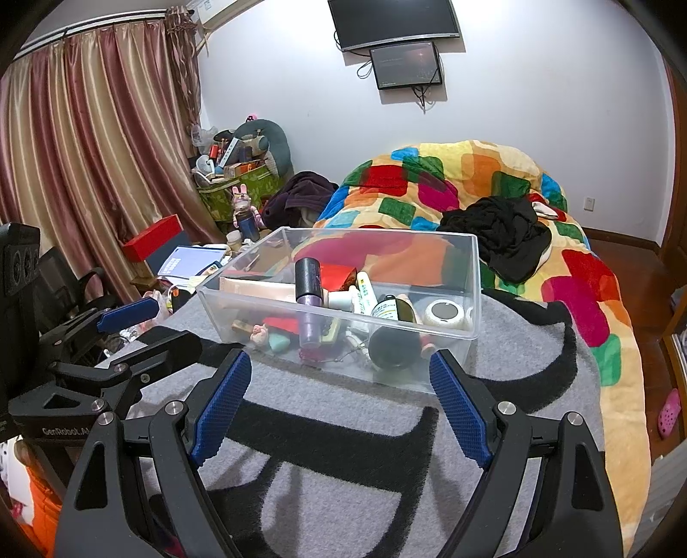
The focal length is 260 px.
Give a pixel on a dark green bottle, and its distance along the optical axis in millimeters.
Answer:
[393,330], 167 millimeters

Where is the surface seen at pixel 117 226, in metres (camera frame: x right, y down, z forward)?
(-1.512, -0.400, 1.321)

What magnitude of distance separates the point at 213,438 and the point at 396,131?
1807 millimetres

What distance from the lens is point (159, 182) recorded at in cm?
148.2

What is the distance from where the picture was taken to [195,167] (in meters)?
1.754

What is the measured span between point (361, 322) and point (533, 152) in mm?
1791

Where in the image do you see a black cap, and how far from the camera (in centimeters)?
[308,295], 24.8 centimeters

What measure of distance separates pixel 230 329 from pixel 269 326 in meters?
0.064

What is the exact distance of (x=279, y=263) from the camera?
0.365 metres

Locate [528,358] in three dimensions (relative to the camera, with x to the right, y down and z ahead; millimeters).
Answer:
(175, 67, 191)

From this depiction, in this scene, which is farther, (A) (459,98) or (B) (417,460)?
(A) (459,98)

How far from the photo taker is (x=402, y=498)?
0.124 m

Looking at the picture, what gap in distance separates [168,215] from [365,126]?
1526 mm

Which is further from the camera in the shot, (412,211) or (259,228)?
(259,228)

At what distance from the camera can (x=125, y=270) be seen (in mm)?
1375

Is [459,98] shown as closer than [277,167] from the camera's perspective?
Yes

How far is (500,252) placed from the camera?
21.19 inches

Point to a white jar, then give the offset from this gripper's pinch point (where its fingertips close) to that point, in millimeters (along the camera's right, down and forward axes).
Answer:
(444, 310), offset (101, -12, 109)

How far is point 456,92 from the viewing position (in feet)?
3.807

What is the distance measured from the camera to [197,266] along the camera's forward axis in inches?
34.18
